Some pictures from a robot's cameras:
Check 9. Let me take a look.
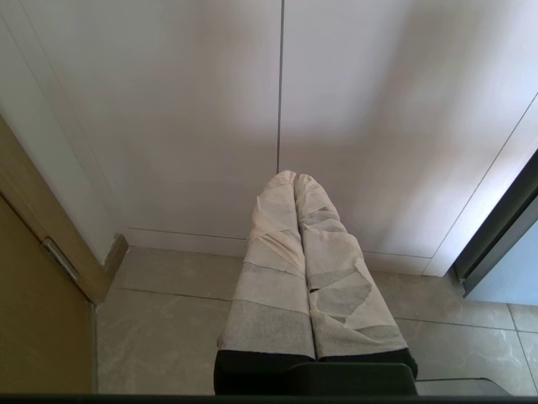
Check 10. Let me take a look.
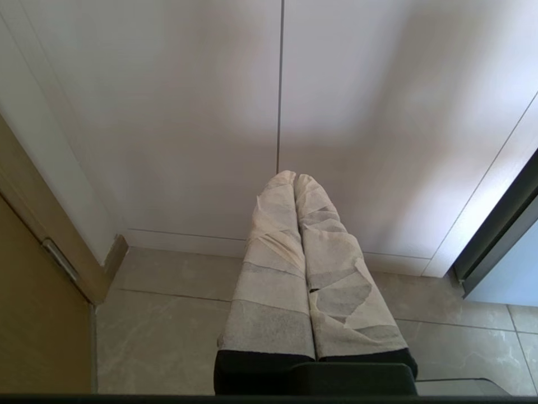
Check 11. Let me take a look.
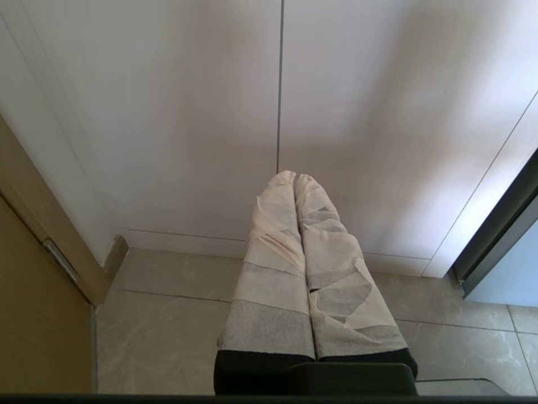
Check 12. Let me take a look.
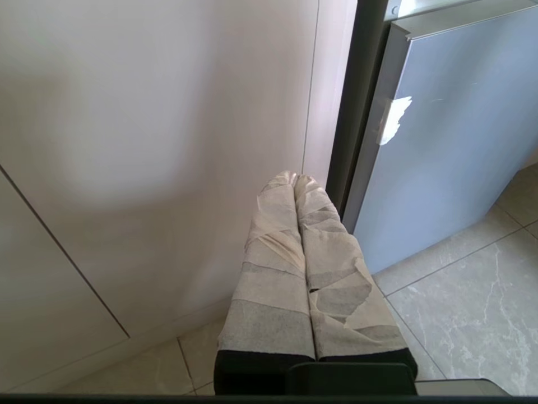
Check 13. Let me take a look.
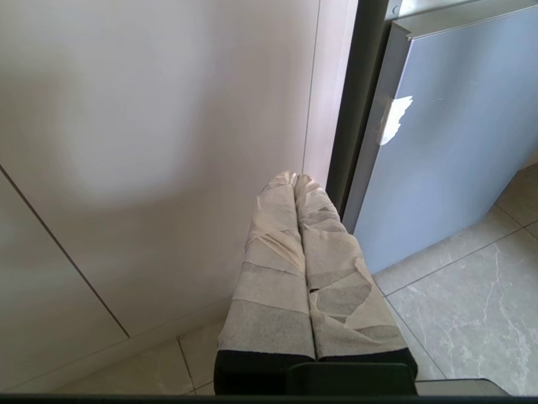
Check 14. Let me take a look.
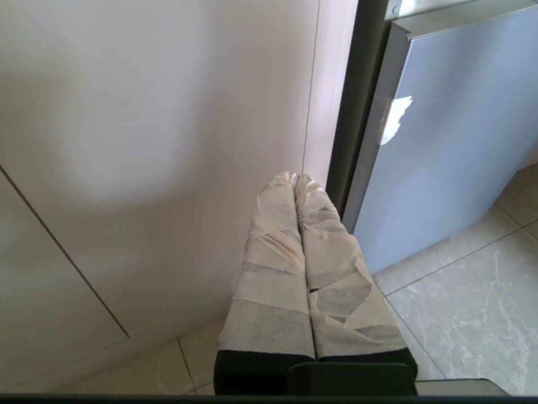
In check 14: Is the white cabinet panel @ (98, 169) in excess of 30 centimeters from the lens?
yes
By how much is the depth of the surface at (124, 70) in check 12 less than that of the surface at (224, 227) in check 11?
61.2 centimeters
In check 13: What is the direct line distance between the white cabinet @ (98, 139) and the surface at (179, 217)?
22.8 centimeters
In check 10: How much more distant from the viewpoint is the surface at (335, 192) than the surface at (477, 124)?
17.3 centimeters
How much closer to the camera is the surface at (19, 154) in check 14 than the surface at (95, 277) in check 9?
52.5 centimeters
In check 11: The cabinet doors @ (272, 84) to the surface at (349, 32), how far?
16.4 centimeters
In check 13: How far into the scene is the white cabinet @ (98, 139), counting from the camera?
50.5 centimeters
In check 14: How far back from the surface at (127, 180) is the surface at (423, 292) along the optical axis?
54.9 centimeters
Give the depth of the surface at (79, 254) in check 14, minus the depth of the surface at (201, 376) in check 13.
-30.5 centimeters
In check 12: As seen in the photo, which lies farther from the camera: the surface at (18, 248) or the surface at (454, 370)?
the surface at (454, 370)
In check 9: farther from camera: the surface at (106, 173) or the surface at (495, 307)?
the surface at (495, 307)
